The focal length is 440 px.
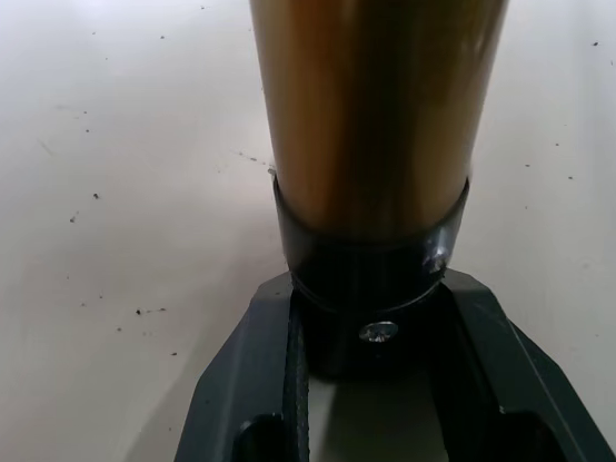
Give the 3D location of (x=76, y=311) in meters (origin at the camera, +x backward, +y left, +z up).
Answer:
(-0.113, 0.059, -0.021)

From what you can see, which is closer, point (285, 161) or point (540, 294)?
point (285, 161)

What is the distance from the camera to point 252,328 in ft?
0.226

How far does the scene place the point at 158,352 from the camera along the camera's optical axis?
103 mm

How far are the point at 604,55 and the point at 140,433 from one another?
0.223 metres

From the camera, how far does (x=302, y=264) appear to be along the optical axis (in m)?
0.071

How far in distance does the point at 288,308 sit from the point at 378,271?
17 millimetres

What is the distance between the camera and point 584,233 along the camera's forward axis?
4.80 inches

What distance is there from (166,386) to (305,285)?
0.046 m

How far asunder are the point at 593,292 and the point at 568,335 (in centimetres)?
1.6

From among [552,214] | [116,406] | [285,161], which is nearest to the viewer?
[285,161]

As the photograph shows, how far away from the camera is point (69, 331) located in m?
0.109

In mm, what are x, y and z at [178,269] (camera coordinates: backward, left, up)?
(-119, 35, -10)

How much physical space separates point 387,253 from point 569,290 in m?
0.074

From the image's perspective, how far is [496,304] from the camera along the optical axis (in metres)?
0.071

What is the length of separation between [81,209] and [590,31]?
22.8 centimetres

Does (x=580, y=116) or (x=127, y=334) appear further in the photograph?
(x=580, y=116)

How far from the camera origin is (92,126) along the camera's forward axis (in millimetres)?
169

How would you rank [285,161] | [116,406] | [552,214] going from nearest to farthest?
[285,161]
[116,406]
[552,214]

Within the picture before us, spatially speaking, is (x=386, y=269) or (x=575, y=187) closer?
(x=386, y=269)

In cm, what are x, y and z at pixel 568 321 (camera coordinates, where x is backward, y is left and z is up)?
(-10.4, -6.3, -2.2)

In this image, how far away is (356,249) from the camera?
2.46 inches

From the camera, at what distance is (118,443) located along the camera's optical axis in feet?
0.295
